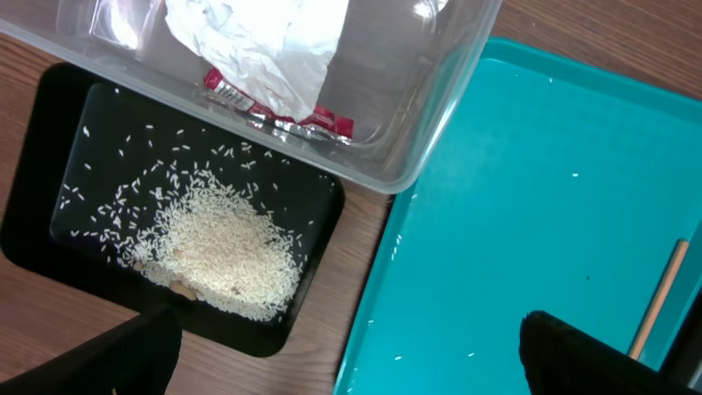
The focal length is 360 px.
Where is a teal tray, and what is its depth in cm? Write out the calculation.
Pixel: (550, 207)
Opposite edges: (393, 207), (653, 293)
Apparent span = √((653 - 393)² + (293 - 207)²) = 274 px
Actual span ≈ 27.4 cm
Distance = focal length × actual span / apparent span = 360 × 27.4 / 274 = 36.0 cm
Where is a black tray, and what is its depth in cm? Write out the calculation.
Pixel: (40, 247)
Opposite edges: (20, 154), (311, 278)
Apparent span = √((311 - 20)² + (278 - 154)²) = 316 px
Actual span ≈ 27.7 cm
Distance = focal length × actual span / apparent span = 360 × 27.7 / 316 = 31.6 cm
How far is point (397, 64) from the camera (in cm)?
31.9
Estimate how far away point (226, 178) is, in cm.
33.7
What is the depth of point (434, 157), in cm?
33.3
